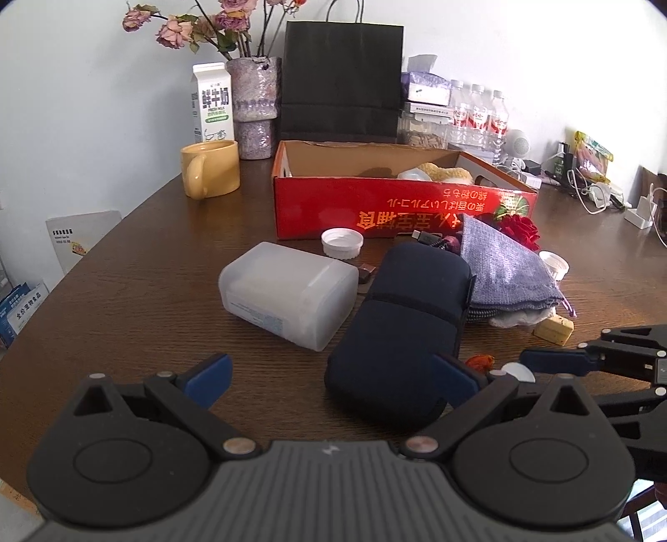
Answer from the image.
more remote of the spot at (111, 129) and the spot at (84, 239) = the spot at (84, 239)
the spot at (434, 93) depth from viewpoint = 55.0 cm
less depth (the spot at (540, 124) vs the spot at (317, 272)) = the spot at (317, 272)
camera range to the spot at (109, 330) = 20.8 cm
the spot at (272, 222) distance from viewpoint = 37.5 cm
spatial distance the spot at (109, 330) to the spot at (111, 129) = 81.1 cm
